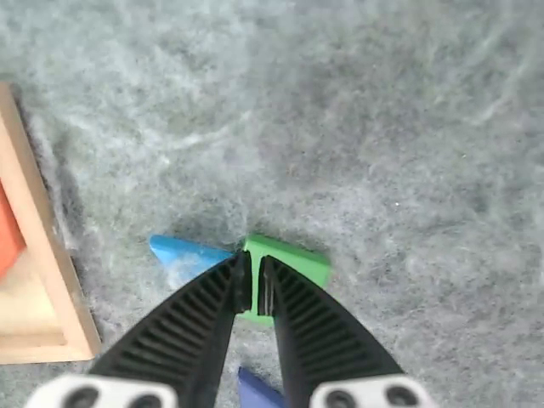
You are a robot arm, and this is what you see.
(1) what depth is point (359, 163) at
Answer in a sentence.
Solution: The image puts point (359, 163) at a depth of 14.3 centimeters.
(2) Of the two, point (236, 218) and point (413, 28), which is closest to the camera? Answer in a sentence.
Solution: Of the two, point (236, 218) and point (413, 28), the one nearest the camera is point (413, 28).
(3) Could you figure out which of point (177, 42) and point (33, 382) is farther away? Answer in a sentence.
Solution: In terms of distance to the camera, between point (177, 42) and point (33, 382) the larger belongs to point (33, 382).
(4) Tell me if point (320, 387) is beyond 12 centimeters from the camera.
Solution: No.
(5) What's the distance from my viewpoint to point (428, 168)? Answer in a sentence.
Solution: The estimated depth of point (428, 168) from the camera is 14.3 centimeters.
(6) How long would a straight line from point (359, 163) to point (428, 168) be? Answer in a sentence.
Solution: Between point (359, 163) and point (428, 168), the distance is 2.6 centimeters.
